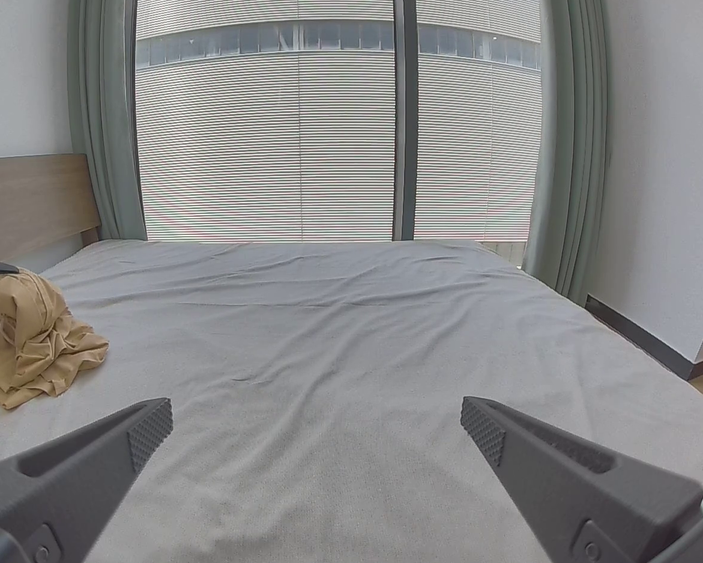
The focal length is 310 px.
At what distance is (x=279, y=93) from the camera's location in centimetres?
133.6

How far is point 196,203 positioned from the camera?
4.814 ft

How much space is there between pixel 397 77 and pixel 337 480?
161.5 centimetres

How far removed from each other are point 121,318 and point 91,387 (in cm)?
27.7

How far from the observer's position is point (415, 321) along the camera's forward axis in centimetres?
77.3

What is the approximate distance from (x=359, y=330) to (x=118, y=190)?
1.40 m

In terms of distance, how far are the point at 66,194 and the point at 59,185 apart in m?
0.06

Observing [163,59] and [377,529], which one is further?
[163,59]

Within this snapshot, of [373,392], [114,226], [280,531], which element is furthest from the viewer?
[114,226]

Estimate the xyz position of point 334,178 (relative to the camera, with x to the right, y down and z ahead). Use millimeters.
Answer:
(-80, -524, 1525)

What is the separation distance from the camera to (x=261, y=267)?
1111 mm

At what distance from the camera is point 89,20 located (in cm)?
85.5

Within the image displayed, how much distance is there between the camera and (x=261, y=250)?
51.83 inches

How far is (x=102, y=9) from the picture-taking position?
84.8 centimetres

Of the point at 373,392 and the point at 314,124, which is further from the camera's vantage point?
the point at 314,124

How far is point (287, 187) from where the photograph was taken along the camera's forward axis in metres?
1.51

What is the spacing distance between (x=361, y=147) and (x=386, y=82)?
0.36 m

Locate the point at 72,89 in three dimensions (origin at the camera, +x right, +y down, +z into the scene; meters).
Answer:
(-1.404, -0.943, 1.004)

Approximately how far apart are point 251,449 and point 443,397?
0.32 meters

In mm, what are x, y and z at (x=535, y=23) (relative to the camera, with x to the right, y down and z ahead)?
(1041, -1330, 1209)

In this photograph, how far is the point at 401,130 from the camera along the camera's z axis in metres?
1.40

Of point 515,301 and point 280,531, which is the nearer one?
point 280,531

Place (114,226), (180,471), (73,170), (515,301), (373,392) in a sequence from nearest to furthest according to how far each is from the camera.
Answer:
(180,471)
(373,392)
(515,301)
(73,170)
(114,226)
